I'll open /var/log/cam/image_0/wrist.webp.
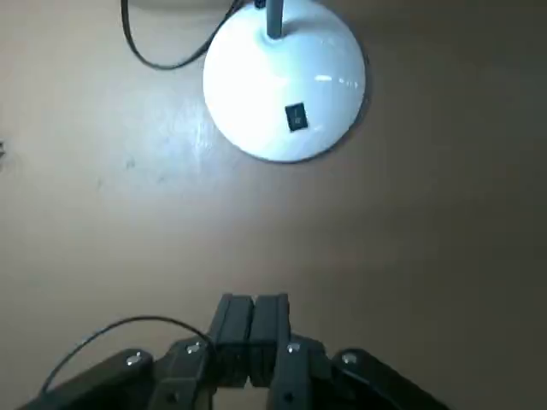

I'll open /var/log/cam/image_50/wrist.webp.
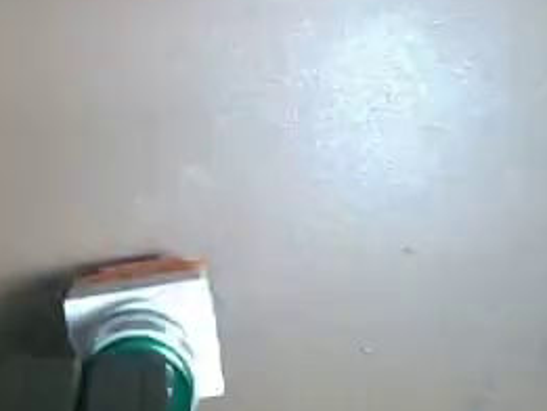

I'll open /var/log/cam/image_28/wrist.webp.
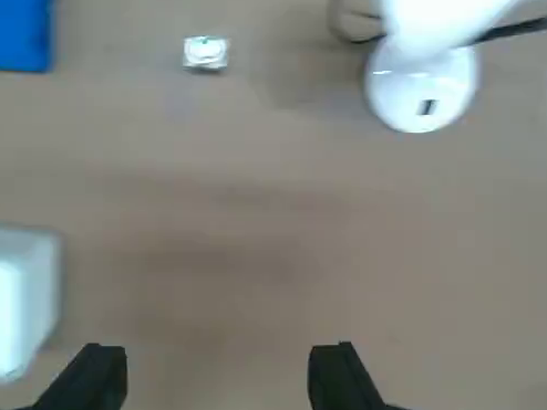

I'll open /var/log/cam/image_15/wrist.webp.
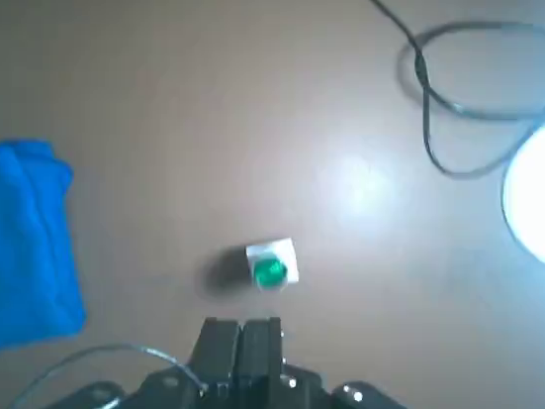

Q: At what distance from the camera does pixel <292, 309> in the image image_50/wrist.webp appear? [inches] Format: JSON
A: {"answer_in": 10.1}
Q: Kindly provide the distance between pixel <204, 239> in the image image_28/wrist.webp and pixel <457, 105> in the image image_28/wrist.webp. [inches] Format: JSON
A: {"answer_in": 14.6}
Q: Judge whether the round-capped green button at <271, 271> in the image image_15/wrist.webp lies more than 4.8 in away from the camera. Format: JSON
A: {"answer": true}
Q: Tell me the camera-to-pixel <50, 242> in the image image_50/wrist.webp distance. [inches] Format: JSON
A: {"answer_in": 9.5}
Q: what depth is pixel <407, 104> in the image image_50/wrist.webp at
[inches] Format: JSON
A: {"answer_in": 9.8}
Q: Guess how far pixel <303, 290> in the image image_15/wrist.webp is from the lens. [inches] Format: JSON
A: {"answer_in": 13.5}
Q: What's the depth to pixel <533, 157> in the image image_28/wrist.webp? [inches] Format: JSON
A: {"answer_in": 23.9}
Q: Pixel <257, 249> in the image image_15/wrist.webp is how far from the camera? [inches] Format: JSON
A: {"answer_in": 12.0}
